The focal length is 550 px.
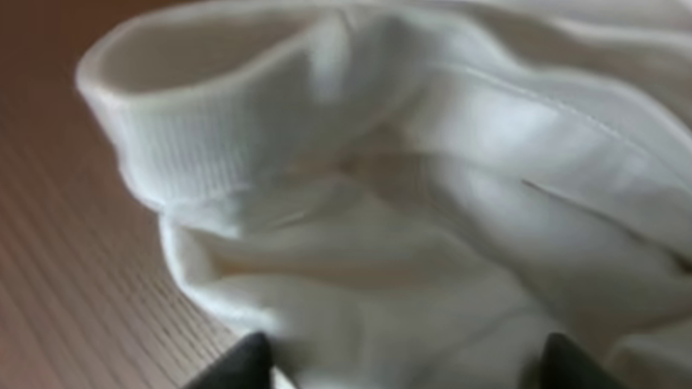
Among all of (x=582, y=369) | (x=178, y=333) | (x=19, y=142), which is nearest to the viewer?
(x=582, y=369)

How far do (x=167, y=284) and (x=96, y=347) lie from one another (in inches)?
1.50

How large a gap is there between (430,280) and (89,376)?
16.2 cm

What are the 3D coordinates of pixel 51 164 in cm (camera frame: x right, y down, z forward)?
(-11.1, -1.2, 22.4)

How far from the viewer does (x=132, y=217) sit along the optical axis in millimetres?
212

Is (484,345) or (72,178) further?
(72,178)

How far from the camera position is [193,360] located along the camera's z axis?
0.20m

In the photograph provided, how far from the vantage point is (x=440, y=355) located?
3.83 inches

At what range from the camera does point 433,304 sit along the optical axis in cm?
10.4

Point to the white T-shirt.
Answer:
[430,195]

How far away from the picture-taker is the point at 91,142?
21.8 cm

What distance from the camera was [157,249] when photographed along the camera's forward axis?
208 mm

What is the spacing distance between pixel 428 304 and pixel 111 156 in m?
0.15

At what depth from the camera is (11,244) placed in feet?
0.75

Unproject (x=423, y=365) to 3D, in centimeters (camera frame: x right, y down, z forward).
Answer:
(1.4, 3.0, 9.6)

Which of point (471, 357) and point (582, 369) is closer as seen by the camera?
point (582, 369)

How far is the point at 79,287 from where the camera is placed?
219 mm

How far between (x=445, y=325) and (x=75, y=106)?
179 mm
